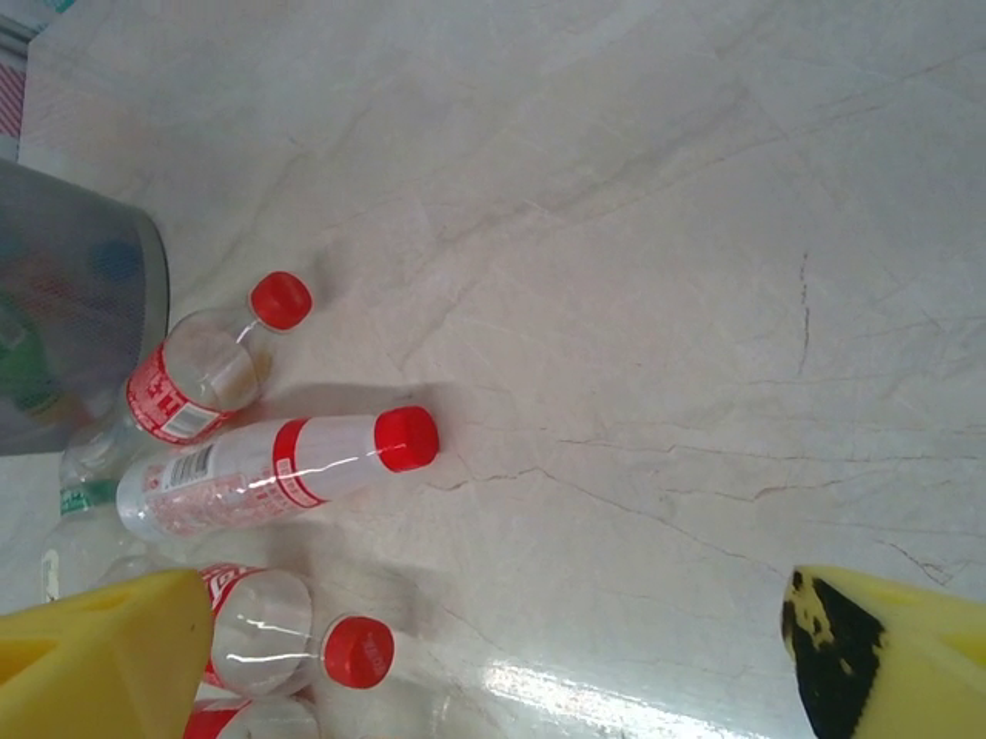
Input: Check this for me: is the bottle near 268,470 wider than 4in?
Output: Nope
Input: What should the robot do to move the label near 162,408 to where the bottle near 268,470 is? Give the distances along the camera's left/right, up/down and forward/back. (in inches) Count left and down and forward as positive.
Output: -3, 1, -2
